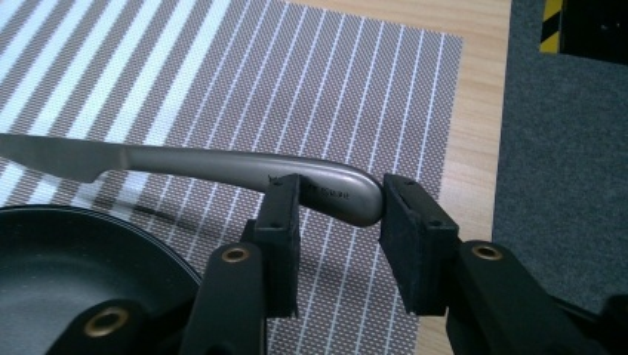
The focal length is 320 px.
- Give an estimate of the distance between point (162, 98) and point (33, 15). In centimeters, please.
- About 11.6 cm apart.
- Give a pixel on the striped placemat, and its distance along the optical axis in centimeters. Answer 'unknown' if you can't see it.
- (296, 89), 19.0 cm
- depth from camera for the table knife at (222, 166)
In centimeters, please. Answer 'unknown' if you can't see it.
- I'd say 11.8 cm.
